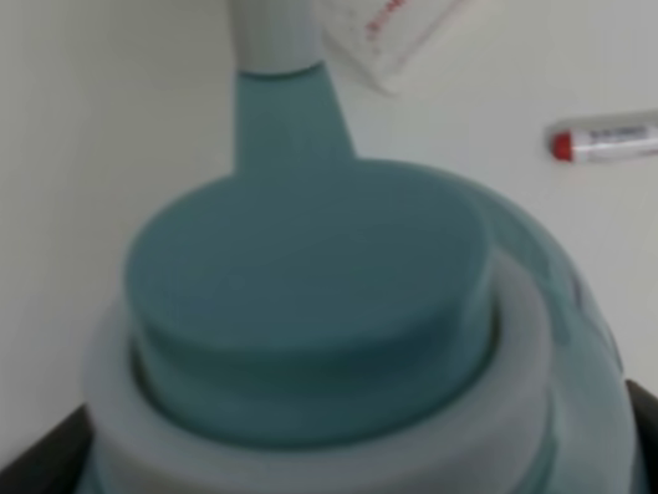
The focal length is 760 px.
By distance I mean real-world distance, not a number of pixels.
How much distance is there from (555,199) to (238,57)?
0.17 metres

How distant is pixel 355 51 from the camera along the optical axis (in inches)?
14.62

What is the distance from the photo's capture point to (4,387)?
1.339ft

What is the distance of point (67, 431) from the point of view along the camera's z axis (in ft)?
0.33

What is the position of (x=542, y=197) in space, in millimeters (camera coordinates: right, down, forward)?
(103, -24, 363)

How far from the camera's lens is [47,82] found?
1.340 ft

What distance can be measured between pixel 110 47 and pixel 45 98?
44mm

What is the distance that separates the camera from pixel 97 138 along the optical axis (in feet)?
1.32

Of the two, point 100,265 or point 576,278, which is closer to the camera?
point 576,278

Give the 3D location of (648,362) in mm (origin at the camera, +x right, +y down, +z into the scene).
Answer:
(150, 54, 353)

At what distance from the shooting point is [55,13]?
40.9 cm

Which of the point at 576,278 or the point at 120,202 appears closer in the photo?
the point at 576,278

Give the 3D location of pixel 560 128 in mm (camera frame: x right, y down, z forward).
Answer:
(111, -57, 362)

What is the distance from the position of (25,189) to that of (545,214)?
0.27 metres

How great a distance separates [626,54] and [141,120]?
243 millimetres

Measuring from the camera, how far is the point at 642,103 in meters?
0.35

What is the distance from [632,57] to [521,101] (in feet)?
0.18

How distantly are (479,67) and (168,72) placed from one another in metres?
0.16

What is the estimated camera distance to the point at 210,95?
0.39 m

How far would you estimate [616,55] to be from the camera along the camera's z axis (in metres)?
0.36
